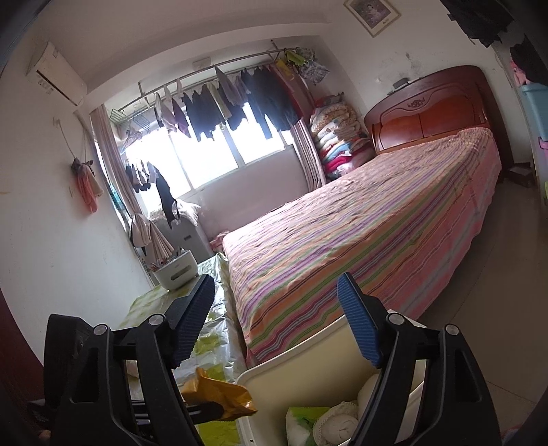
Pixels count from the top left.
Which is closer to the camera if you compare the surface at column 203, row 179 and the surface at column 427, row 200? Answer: The surface at column 427, row 200 is closer.
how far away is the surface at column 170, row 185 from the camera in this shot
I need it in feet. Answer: It's 8.6 ft away.
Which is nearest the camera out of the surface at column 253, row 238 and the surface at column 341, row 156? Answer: Going with the surface at column 253, row 238.
